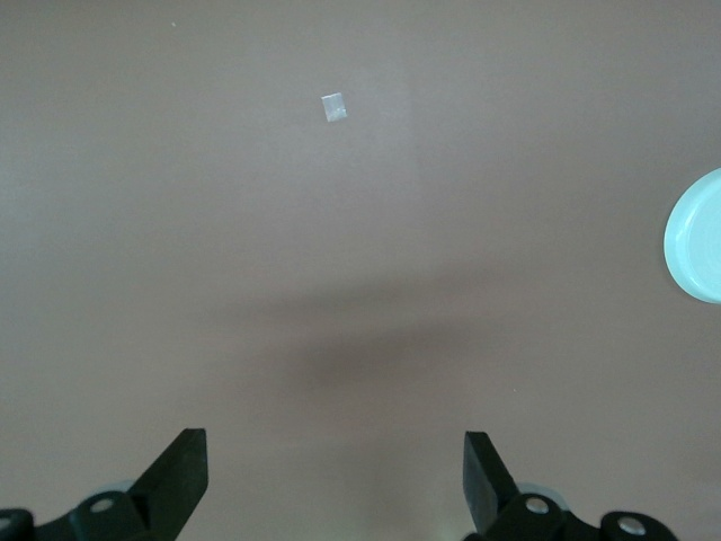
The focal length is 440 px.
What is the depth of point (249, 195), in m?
0.549
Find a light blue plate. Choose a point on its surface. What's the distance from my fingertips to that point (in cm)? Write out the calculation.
Where the fingertips would meet: at (336, 440), depth ≈ 16.4 cm
Light blue plate: at (699, 250), depth ≈ 55.2 cm
Forward = object depth - fingertip depth = 55.2 - 16.4 = 38.8 cm
Right of the fingertips ≈ 43.8 cm
Down from the fingertips ≈ -9.4 cm
Distance = √(forward² + right² + down²) = √(38.8² + 43.8² + (-9.4)²) = 59.3 cm
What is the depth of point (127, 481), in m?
0.629
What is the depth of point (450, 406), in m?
0.604
